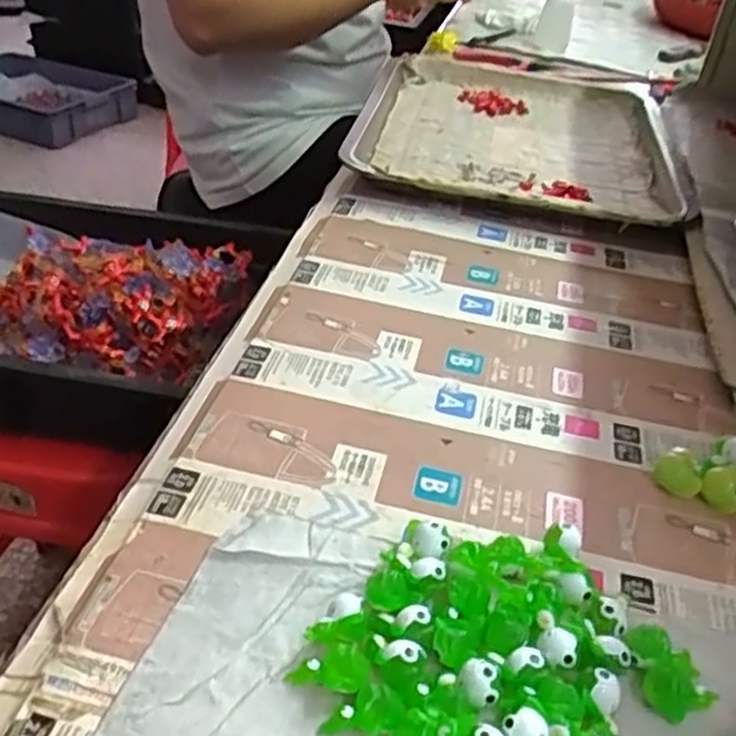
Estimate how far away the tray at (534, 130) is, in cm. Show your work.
Opposite edges: (338, 150), (689, 209)
Actual span ≈ 30.4 cm
Apparent span = √((689 - 338)² + (209 - 150)²) = 356 px
Focal length ≈ 780 px
Depth = focal length × actual span / apparent span = 780 × 30.4 / 356 = 66.6 cm
